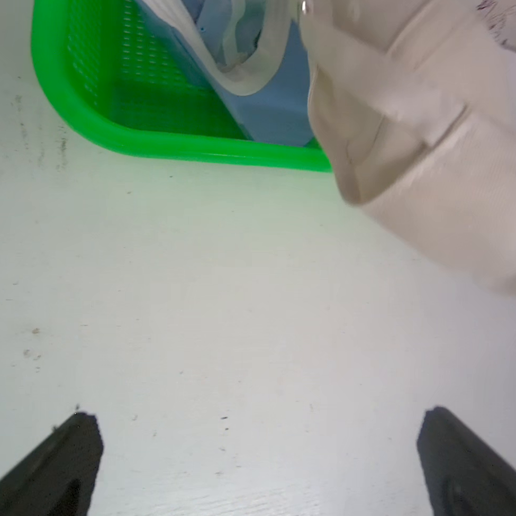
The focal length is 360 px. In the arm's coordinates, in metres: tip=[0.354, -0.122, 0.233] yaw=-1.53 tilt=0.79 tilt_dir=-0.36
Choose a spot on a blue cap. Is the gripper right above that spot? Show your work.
Blue cap: pixel (228, 4)
Going straight down, the gripper lands at: (163, 354)
Gap right in the image ≈ 0.028 m
Gap up in the image ≈ 0.265 m
Image right, in the arm's axes = (cos(yaw), sin(yaw)) = (cos(-1.53), sin(-1.53)) = (0.041, -0.999)
Image up, in the arm's axes = (-sin(yaw), cos(yaw)) = (0.999, 0.041)
Move = gap right × image right + gap up × image up = 0.028 × (0.041, -0.999) + 0.265 × (0.999, 0.041) = (0.266, -0.017) m
Goal = tip + move = (0.354, -0.122) + (0.266, -0.017) = (0.620, -0.139) m
Distance to move = √(0.266² + (-0.017)²) = 0.267 m
Lined up (within 0.02 m)? 0.267 ≥ 0.02, so no
